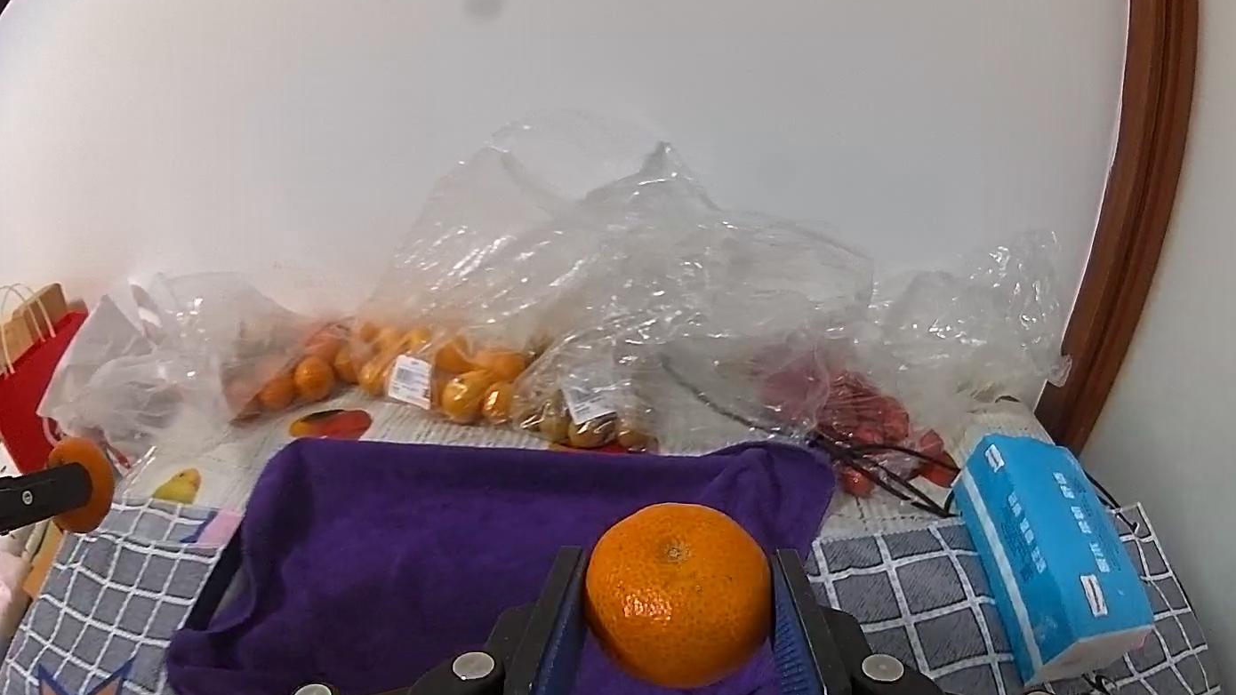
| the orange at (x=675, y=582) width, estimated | 1.4 inches |
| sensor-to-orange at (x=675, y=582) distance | 3.9 inches |
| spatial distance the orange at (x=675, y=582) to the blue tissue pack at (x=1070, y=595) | 9.7 inches |
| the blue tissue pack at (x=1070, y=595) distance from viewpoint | 8.7 inches |
